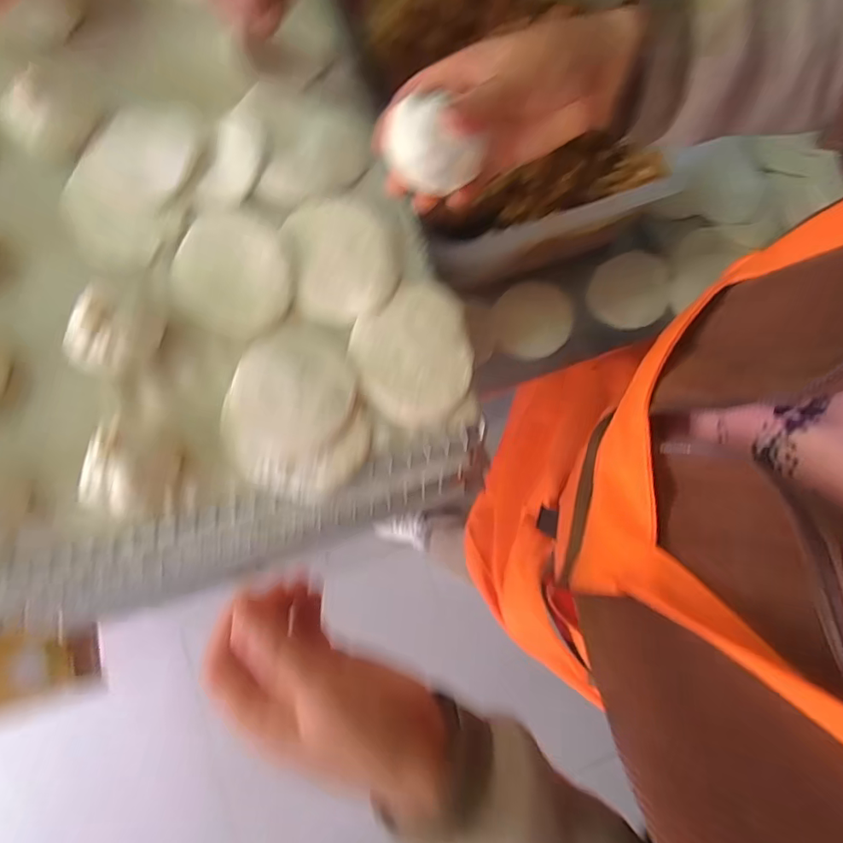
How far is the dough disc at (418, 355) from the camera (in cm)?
36.4
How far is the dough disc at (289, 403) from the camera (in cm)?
34.8
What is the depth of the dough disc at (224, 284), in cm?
37.8
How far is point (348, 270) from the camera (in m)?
0.373
